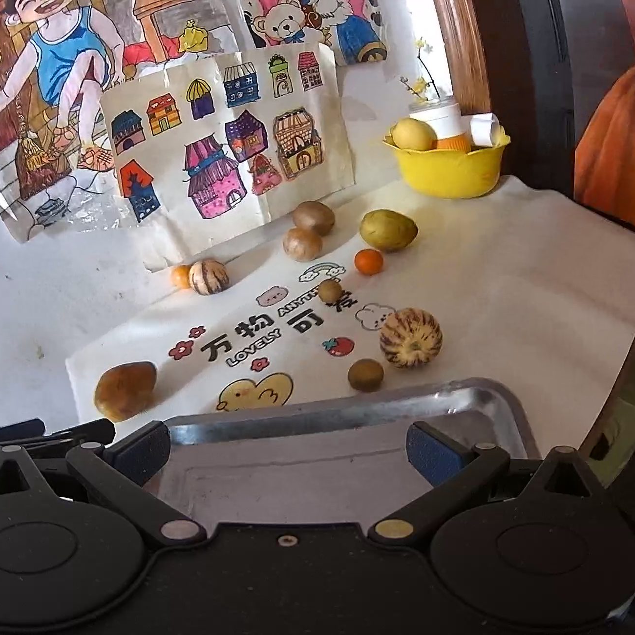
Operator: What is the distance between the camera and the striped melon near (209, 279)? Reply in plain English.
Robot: 46 cm or so.
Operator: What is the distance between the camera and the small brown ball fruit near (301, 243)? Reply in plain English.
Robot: 46 cm or so.
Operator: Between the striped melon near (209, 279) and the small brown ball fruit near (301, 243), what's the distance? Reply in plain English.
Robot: They're about 13 cm apart.
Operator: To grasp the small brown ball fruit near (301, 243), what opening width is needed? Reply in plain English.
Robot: Just about 5 cm.
